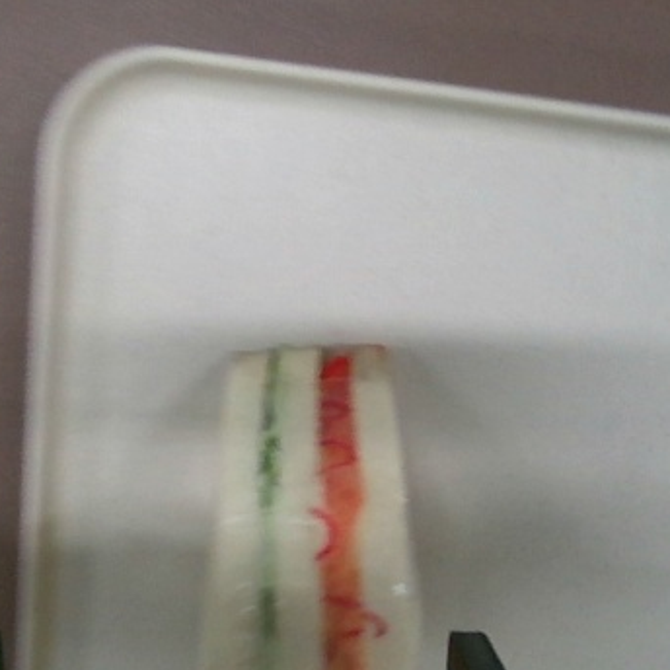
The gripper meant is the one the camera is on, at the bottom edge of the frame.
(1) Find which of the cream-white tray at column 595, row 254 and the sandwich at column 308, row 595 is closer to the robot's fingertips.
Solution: The sandwich
